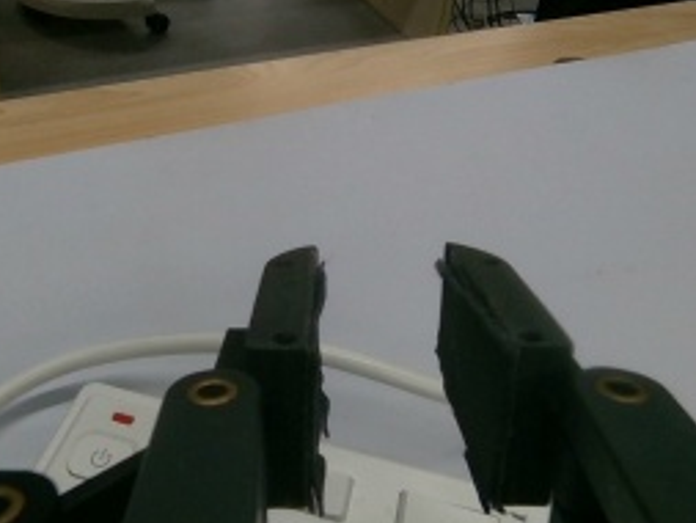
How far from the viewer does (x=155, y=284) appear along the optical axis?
0.26 metres

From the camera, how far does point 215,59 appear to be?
1.62 meters

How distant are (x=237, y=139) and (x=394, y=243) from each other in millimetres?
112

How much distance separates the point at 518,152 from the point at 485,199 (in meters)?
0.05

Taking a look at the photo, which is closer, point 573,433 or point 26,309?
point 573,433

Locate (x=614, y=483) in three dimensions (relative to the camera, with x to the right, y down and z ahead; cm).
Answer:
(2.7, 2.2, 6.1)

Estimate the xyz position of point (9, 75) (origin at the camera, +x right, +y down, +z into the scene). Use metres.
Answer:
(-0.857, -0.470, 1.462)

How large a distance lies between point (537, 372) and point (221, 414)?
0.04 metres

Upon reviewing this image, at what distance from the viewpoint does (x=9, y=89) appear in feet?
4.64

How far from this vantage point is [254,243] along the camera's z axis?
278mm

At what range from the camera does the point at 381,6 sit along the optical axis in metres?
1.92

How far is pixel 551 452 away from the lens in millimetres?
80

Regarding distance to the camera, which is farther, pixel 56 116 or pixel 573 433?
pixel 56 116

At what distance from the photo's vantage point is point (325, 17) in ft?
6.12

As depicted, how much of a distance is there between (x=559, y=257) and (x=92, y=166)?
0.24 meters

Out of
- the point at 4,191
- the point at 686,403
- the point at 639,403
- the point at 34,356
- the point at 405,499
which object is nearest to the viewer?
the point at 639,403

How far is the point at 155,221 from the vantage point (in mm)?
281

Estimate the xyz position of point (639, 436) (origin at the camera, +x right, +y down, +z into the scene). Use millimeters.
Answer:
(31, 19, 65)

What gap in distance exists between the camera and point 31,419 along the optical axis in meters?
0.21

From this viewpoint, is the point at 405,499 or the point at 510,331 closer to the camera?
the point at 510,331

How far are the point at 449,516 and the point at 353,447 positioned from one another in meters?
0.05

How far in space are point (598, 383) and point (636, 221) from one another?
0.28 metres

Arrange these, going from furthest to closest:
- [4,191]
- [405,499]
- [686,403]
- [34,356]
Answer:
[4,191] → [686,403] → [34,356] → [405,499]
